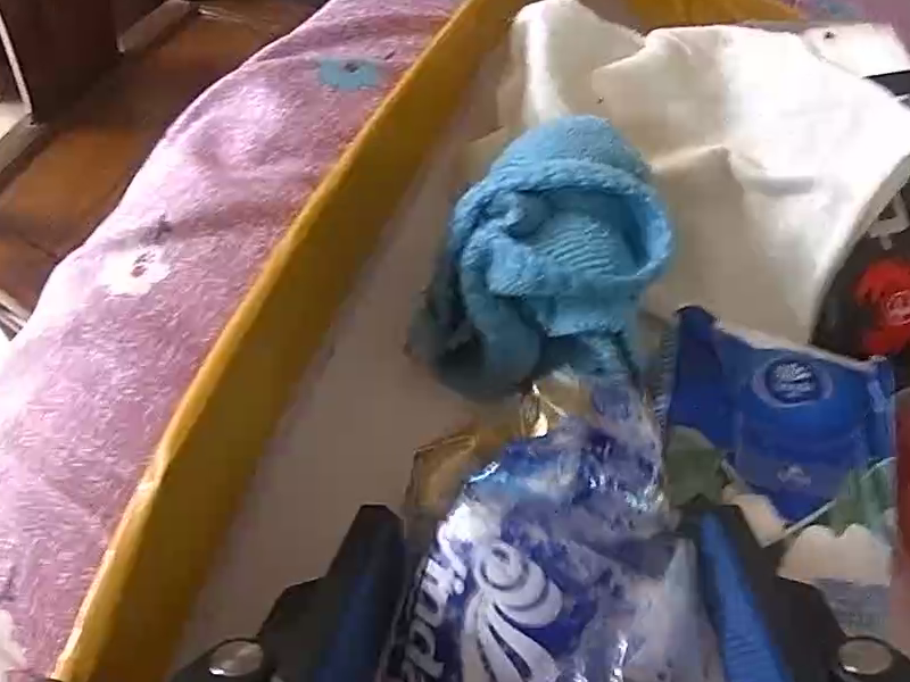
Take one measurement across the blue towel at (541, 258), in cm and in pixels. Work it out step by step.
Real span ≈ 4.1 cm
Edges: (446, 233), (648, 287)
Apparent span = √((648 − 446)² + (287 − 233)²) = 209 px
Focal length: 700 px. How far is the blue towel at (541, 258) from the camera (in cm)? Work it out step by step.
Depth = focal length × real span / apparent span = 700 × 4.1 / 209 = 13.7 cm
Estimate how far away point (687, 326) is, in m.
0.149
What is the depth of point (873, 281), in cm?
16.6
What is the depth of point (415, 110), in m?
0.151
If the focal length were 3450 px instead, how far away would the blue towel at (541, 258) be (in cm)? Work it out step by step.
Depth = focal length × real span / apparent span = 3450 × 4.1 / 209 = 67.7 cm
